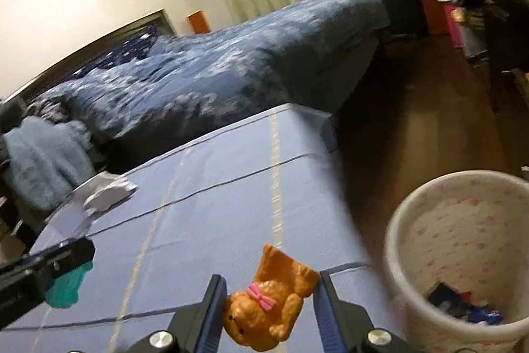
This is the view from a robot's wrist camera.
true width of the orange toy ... 21 millimeters
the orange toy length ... 38 millimeters
